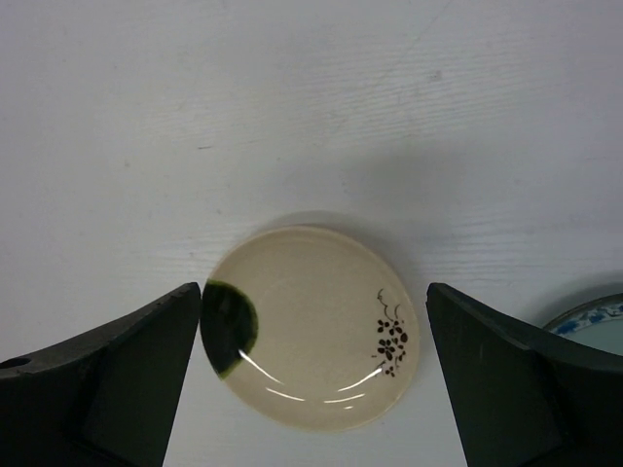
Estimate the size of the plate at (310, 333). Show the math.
Actual size ≈ 15.3 cm
Opposite edges: (217, 266), (404, 390)
Size in pixels = √((404 − 217)² + (390 − 266)²) = 224 px
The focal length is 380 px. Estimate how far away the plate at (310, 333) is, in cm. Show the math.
Depth = focal length × actual size ÷ size in pixels = 380 × 15.3 ÷ 224 = 26.0 cm
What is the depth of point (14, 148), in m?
0.28
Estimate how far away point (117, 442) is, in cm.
8.8
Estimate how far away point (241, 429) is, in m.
0.30
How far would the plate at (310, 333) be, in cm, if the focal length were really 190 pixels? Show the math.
Depth = focal length × actual size ÷ size in pixels = 190 × 15.3 ÷ 224 = 13.0 cm
